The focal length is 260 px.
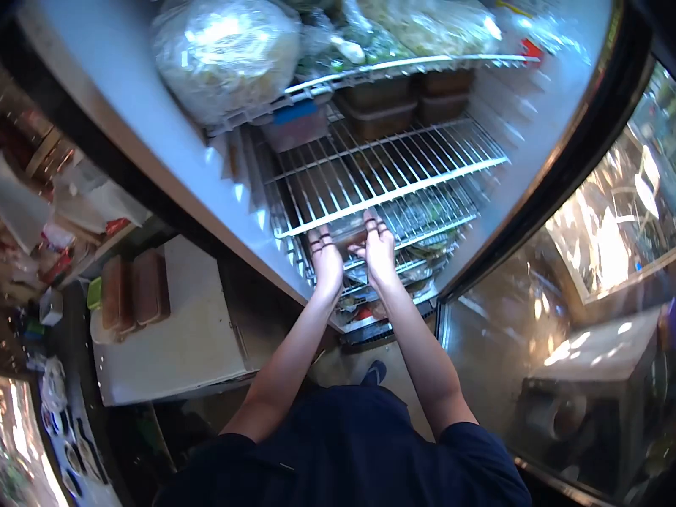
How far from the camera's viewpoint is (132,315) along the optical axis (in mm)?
652

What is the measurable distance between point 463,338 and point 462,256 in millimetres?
536

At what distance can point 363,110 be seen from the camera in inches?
14.61

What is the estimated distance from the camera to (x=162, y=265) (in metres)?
0.772

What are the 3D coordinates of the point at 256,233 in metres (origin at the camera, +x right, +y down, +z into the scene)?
(-0.100, -0.025, 0.308)

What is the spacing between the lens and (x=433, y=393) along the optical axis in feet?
1.244

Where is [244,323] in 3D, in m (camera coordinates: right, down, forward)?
(-0.289, 0.217, 0.749)

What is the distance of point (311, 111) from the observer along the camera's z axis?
368 mm

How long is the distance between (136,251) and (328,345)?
113.6 cm

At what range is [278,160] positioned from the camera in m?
0.460

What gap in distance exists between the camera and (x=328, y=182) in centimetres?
41.9

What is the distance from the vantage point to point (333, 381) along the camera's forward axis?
1.384 metres

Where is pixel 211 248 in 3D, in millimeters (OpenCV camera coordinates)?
(-120, -5, 228)

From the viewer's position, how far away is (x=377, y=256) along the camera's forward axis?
448 mm

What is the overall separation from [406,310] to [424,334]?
0.052 meters
